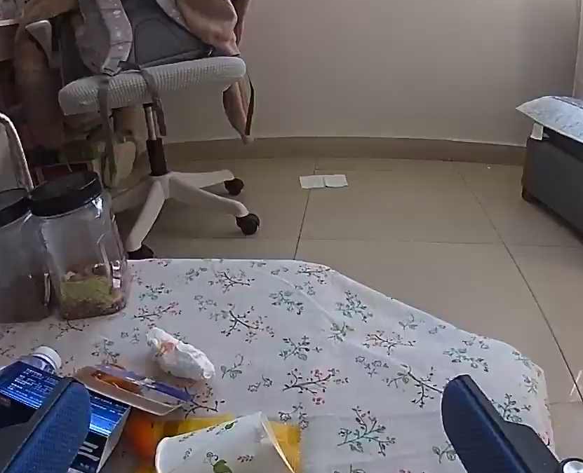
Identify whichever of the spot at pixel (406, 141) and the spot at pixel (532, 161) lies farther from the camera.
spot at pixel (406, 141)
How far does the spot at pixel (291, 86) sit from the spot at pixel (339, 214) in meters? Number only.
0.72
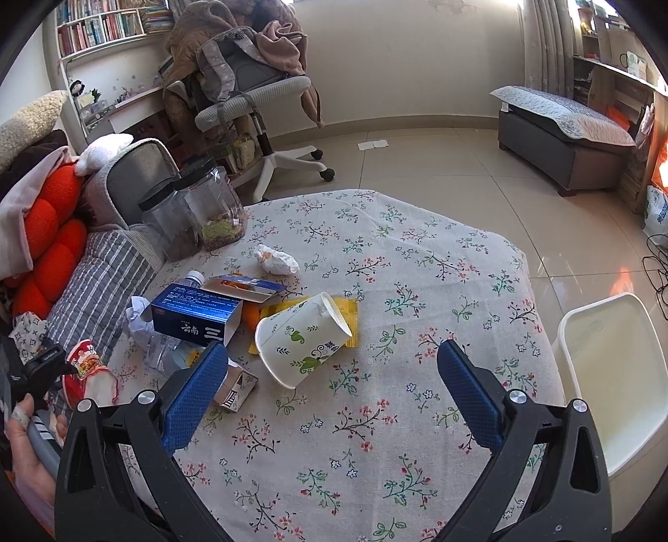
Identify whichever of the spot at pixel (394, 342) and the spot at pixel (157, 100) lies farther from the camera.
spot at pixel (157, 100)
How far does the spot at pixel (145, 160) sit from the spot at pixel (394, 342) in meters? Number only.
0.62
